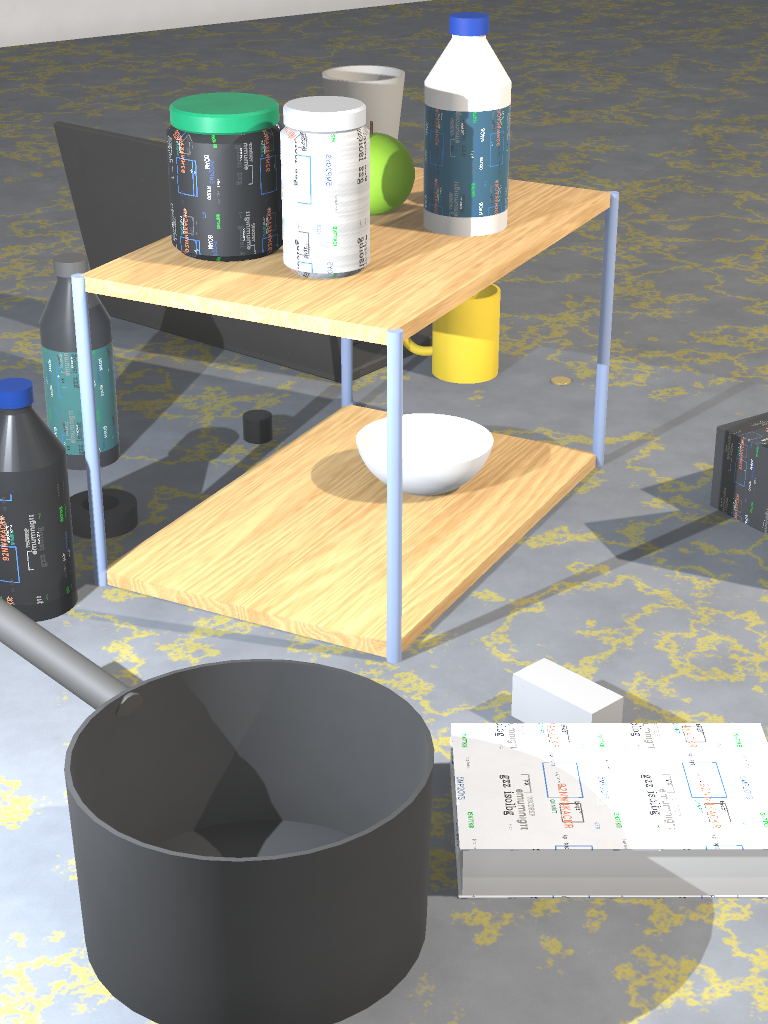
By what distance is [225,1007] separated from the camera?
909mm

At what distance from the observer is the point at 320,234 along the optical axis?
125.2 centimetres

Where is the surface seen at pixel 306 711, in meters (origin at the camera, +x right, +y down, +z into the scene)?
(-0.046, 0.119, 1.054)

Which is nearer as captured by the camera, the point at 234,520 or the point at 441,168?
the point at 441,168

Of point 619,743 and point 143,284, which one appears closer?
point 619,743

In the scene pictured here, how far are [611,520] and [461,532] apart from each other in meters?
0.138

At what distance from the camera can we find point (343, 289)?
1250mm

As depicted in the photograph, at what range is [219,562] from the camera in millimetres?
1393

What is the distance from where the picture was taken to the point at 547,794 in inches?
41.71

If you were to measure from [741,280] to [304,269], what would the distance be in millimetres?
964

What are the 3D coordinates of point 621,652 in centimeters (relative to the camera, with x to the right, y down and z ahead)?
(17.4, 10.3, 128.6)

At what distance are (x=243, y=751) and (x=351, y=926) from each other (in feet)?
0.617

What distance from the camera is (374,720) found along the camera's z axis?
1.029 m

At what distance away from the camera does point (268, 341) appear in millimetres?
1822

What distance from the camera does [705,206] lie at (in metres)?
2.396

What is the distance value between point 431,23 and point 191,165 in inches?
100.79

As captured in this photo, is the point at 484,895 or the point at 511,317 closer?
the point at 484,895
